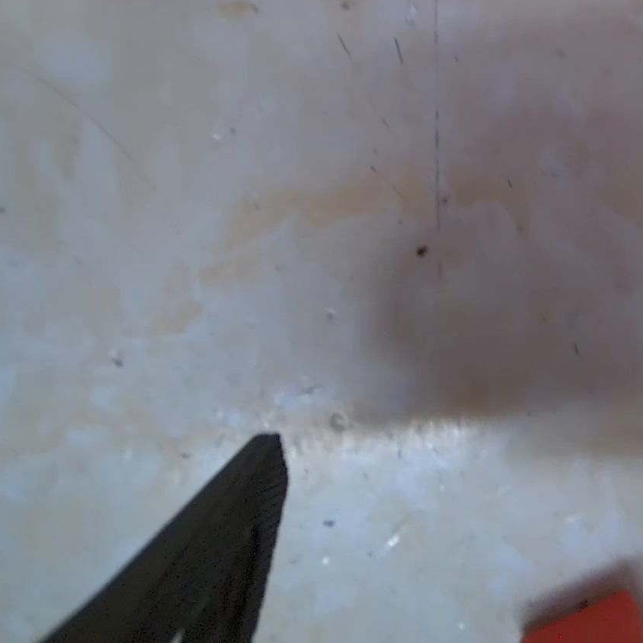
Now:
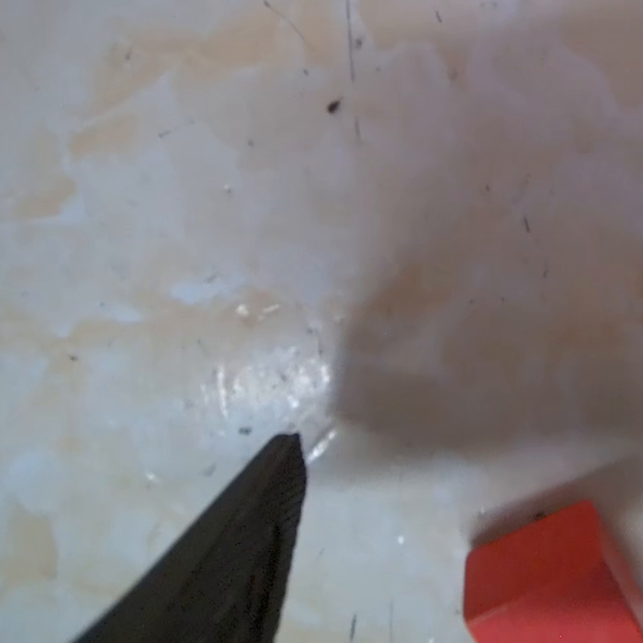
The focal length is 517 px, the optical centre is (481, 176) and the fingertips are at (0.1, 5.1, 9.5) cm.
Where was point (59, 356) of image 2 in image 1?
[172, 454]
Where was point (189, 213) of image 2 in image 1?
[296, 333]
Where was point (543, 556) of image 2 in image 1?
[586, 638]
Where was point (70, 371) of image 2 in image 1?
[181, 467]
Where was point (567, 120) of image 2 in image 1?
[610, 265]
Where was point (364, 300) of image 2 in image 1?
[438, 411]
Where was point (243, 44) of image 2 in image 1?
[351, 199]
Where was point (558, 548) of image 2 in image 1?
[599, 632]
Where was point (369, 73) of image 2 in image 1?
[451, 224]
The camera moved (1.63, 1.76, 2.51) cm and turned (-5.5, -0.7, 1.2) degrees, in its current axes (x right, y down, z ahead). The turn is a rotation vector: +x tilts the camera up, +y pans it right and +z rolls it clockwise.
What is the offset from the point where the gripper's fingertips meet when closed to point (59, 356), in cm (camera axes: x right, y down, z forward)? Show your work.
Match in image 1: (172, 454)
Lens distortion: small
Without the rotation = (172, 454) rotated by (5.5, 0.7, -1.2) degrees = (199, 397)
Disparity in x = 199 - 59 = 140 px
Pixels from centre = 199 - 481 = -282 px
Depth = (focal length * move right - pixels from centre * move ahead) / disparity = (517 * 1.63 - (-282) * 2.51) / 140 = (842.71 - (-707.82)) / 140 = 1550.53 / 140 = 11.1 cm
Right of the camera: about -9.1 cm
Down from the camera: about 3.6 cm
From the fingertips = (right, down, depth) - fingertips = (-9.1, 3.6, 11.1) - (0.1, 5.1, 9.5) = (-9.2, -1.5, 1.6) cm
Between the fingers? no
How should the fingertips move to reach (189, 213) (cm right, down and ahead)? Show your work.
Match in image 1: (296, 333)
Lens distortion: small
Without the rotation = (296, 333) rotated by (5.5, 0.7, -1.2) degrees = (310, 283)
Disparity in x = 310 - 189 = 121 px
Pixels from centre = 310 - 481 = -171 px
Depth = (focal length * move right - pixels from centre * move ahead) / disparity = (517 * 1.63 - (-171) * 2.51) / 121 = (842.71 - (-429.21)) / 121 = 1271.92 / 121 = 10.5 cm
Right of the camera = (x - centre x) * depth / focal length = (189 - 481) * 10.5 / 517 = -5.9 cm
Down from the camera = (y - centre y) * depth / focal length = (213 - 176) * 10.5 / 517 = 0.8 cm
From the fingertips = (right, down, depth) - fingertips = (-5.9, 0.8, 10.5) - (0.1, 5.1, 9.5) = (-6.0, -4.3, 1.0) cm
Between the fingers? no
